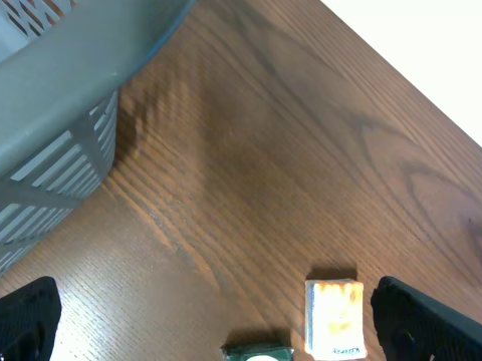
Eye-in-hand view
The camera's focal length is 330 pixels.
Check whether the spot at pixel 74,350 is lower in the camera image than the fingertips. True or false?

true

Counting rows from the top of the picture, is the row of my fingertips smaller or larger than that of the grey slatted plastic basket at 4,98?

larger

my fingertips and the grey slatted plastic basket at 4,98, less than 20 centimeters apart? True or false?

true

